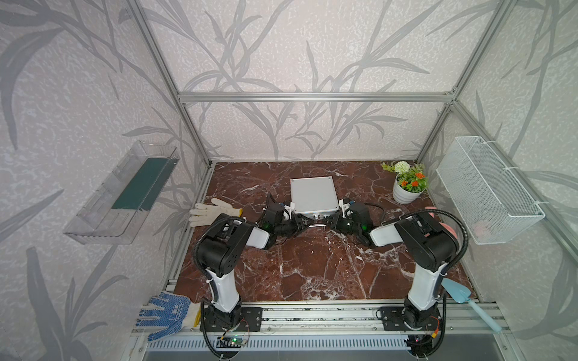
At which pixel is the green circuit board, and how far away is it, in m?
(238, 340), 0.712 m
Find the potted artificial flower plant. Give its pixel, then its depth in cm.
(411, 182), 94.2 cm
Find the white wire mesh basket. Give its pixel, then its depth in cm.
(501, 213), 61.9 cm
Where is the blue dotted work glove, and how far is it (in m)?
(171, 312), 0.765 m
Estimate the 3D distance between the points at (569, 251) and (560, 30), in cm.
57.7
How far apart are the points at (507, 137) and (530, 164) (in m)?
0.12
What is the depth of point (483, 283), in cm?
83.9
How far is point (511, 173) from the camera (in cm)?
68.8
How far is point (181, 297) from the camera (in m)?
0.79
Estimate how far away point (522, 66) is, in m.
0.69
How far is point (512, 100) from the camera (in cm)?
72.3
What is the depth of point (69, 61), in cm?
53.8
